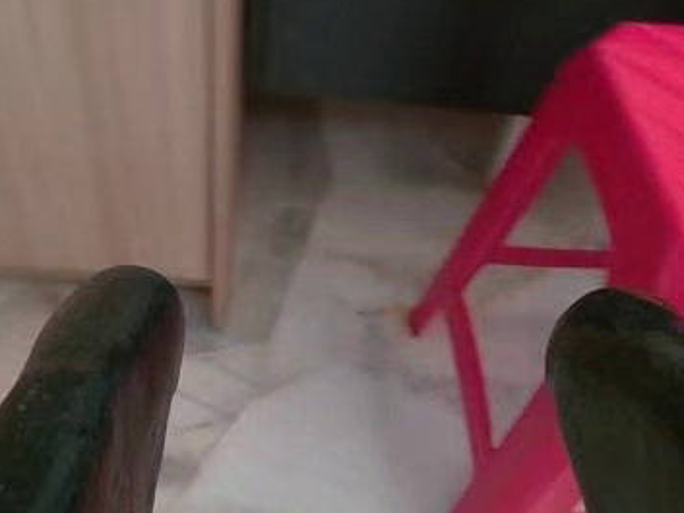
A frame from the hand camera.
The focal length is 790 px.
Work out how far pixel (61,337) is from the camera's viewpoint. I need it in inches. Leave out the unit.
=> 3
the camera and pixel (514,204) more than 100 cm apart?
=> No.
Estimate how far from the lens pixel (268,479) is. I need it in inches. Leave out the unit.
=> 32
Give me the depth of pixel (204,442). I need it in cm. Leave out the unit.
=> 82
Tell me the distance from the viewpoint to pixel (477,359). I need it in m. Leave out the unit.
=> 0.80
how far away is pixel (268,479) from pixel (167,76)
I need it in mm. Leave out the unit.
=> 416
